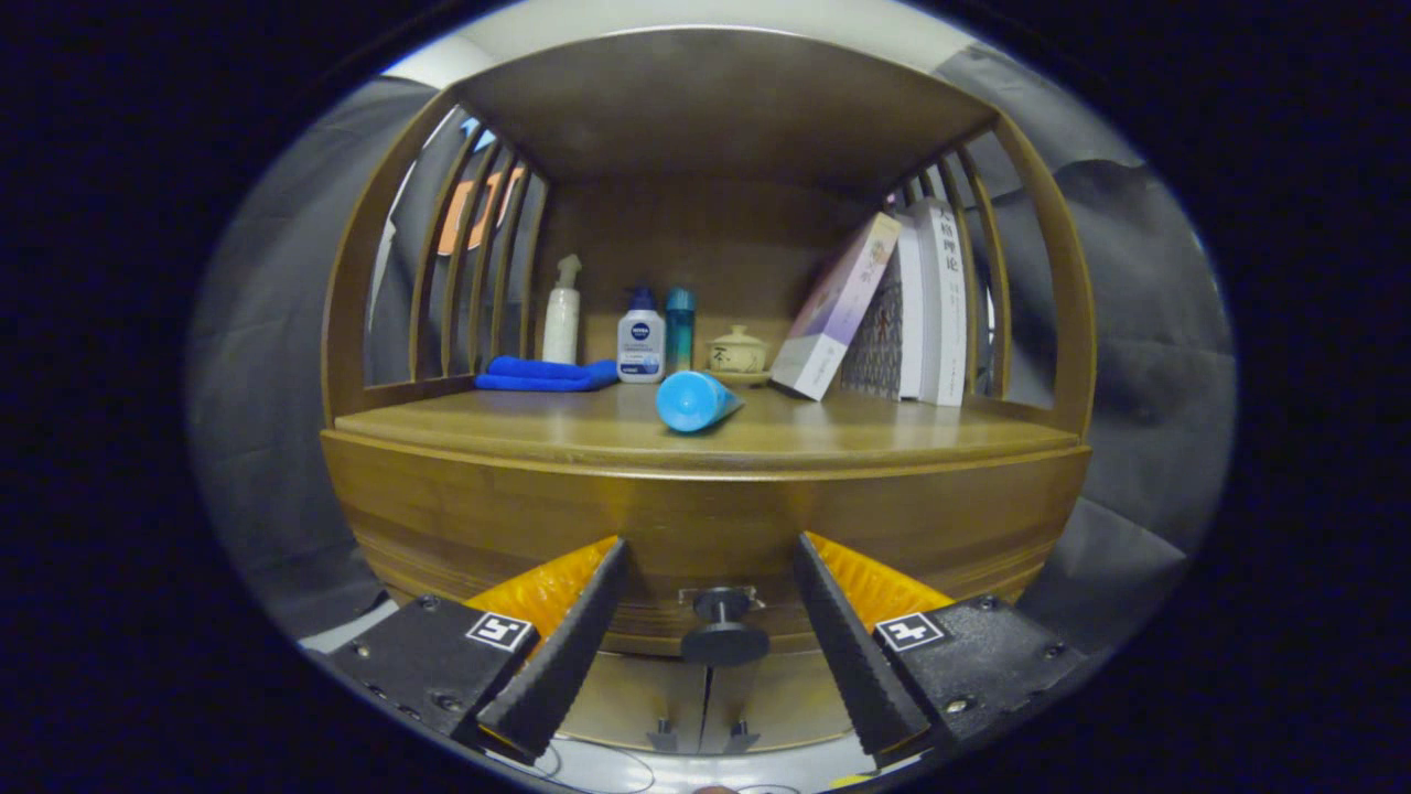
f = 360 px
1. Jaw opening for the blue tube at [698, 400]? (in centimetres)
Approximately 3.4 centimetres.
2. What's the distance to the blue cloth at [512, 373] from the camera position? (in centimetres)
Approximately 32.9 centimetres.
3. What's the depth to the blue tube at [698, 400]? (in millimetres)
Approximately 169 millimetres.
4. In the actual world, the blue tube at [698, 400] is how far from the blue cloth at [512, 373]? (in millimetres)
Approximately 263 millimetres.
